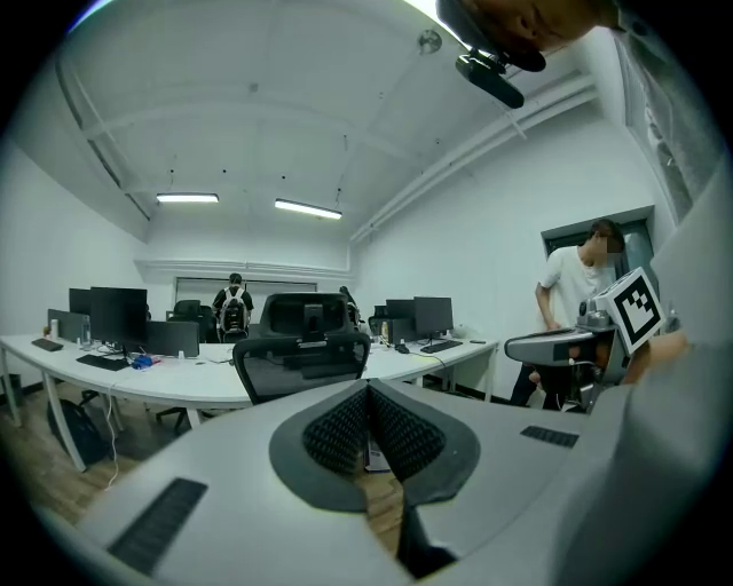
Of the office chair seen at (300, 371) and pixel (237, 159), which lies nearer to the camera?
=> the office chair seen at (300, 371)
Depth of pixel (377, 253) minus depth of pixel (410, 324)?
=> 7.0ft
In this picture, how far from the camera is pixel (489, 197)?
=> 5.6ft
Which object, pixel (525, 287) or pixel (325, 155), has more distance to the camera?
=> pixel (325, 155)
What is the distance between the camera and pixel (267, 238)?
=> 11.7ft
